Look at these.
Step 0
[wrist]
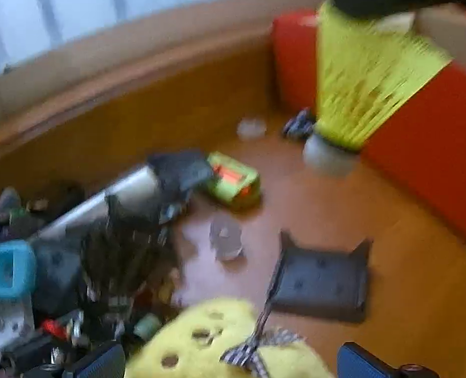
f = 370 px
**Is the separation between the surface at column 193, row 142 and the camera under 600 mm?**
Yes

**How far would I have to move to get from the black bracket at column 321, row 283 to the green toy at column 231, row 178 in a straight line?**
About 130 mm

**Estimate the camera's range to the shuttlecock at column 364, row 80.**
About 145 mm

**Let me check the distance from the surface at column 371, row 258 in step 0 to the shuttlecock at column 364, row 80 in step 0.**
About 138 mm

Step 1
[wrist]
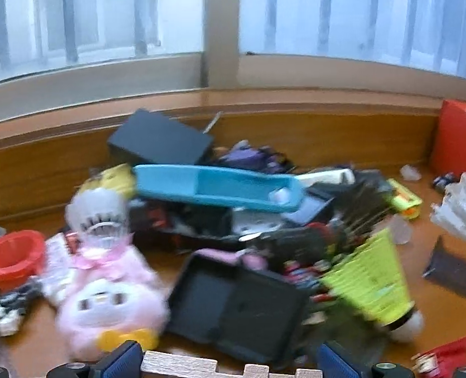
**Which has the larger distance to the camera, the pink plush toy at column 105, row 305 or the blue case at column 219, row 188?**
The blue case

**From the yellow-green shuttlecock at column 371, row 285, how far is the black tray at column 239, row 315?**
About 99 mm

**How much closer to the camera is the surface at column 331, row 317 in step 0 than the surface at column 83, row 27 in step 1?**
347 mm

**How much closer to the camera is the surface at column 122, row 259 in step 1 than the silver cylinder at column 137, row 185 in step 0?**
58 mm

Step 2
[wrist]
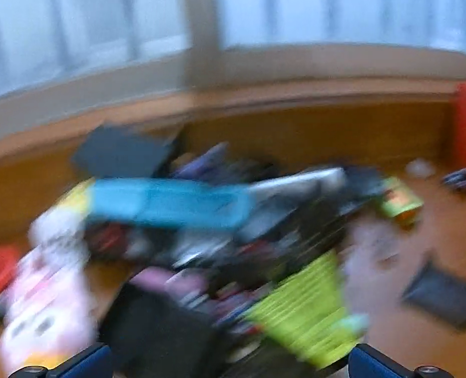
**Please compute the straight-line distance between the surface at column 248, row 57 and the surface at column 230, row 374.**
About 411 mm

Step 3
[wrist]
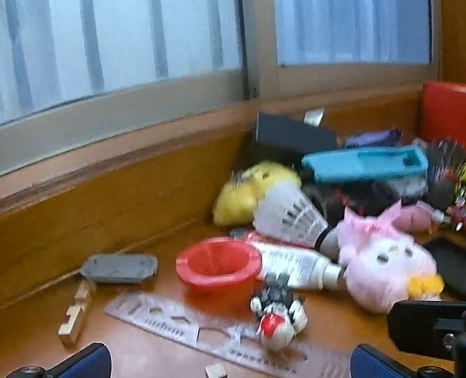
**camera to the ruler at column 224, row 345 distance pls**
About 232 mm

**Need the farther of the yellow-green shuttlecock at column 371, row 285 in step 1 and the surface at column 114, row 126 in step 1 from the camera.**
The surface at column 114, row 126 in step 1

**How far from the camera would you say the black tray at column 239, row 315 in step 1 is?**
About 242 mm

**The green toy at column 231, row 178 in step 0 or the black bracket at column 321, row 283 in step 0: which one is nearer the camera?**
The black bracket

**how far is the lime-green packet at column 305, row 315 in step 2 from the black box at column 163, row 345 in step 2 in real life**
About 94 mm

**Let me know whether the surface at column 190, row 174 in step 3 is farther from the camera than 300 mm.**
Yes

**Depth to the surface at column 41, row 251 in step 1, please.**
About 299 mm

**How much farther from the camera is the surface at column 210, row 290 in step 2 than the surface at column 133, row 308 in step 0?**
73 mm

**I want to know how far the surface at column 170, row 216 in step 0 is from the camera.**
About 300 mm

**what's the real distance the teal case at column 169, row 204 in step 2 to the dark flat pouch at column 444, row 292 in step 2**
About 242 mm

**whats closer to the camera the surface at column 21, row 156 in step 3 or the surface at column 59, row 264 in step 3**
The surface at column 59, row 264 in step 3

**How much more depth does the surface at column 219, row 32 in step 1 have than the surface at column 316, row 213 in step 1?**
About 171 mm

